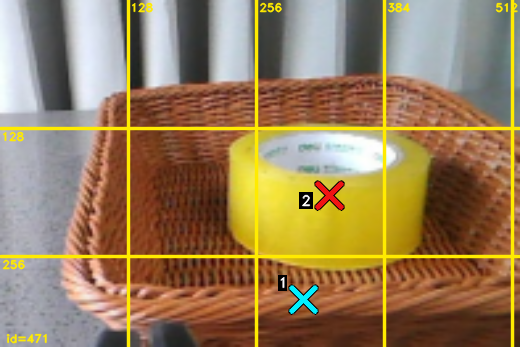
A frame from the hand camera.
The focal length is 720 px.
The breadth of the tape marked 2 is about 4.3 inches.
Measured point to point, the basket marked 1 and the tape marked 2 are 5.1 inches apart.
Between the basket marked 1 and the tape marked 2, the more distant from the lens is the tape.
